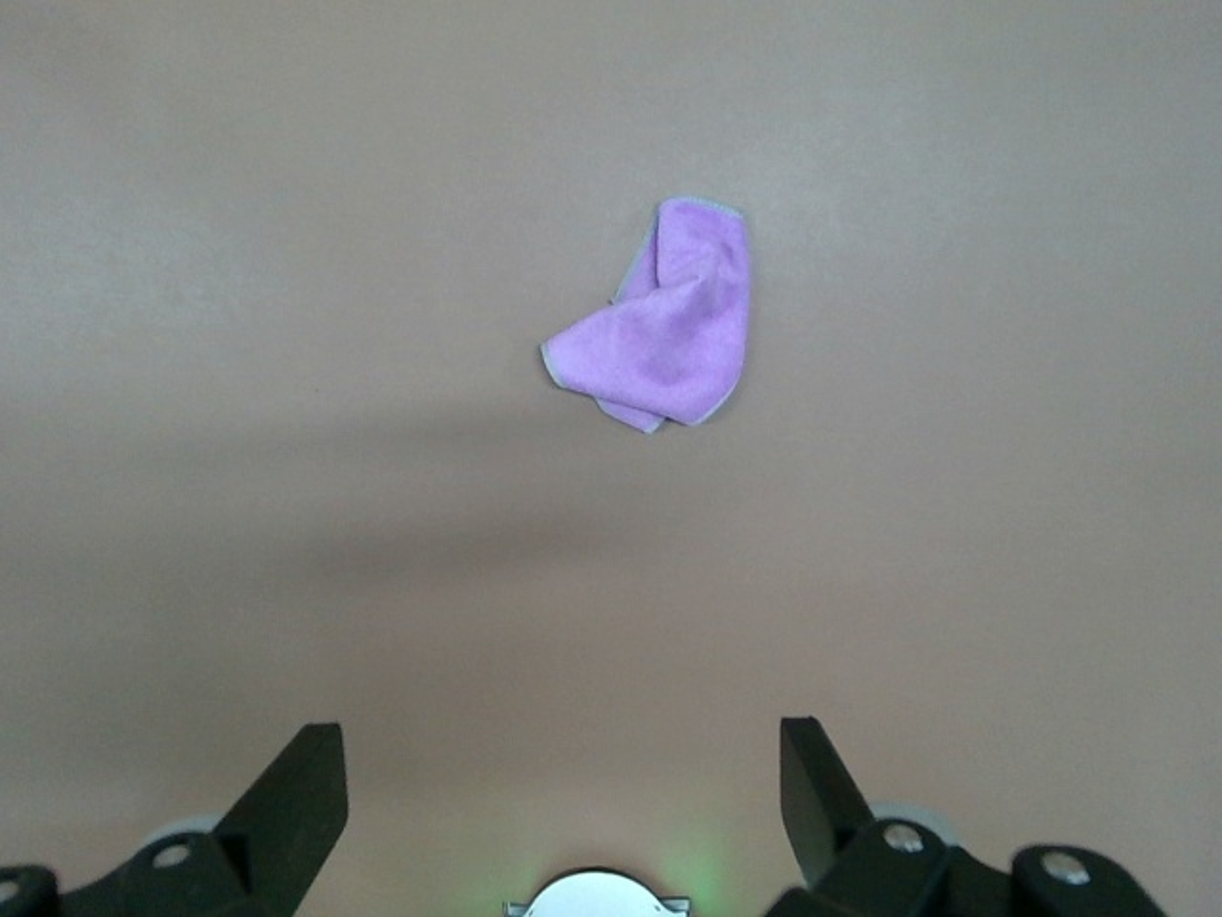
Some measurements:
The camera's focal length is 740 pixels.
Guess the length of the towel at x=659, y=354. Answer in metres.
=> 0.18 metres.
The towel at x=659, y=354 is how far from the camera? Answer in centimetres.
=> 59 centimetres.
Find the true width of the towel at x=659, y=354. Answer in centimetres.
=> 12 centimetres.
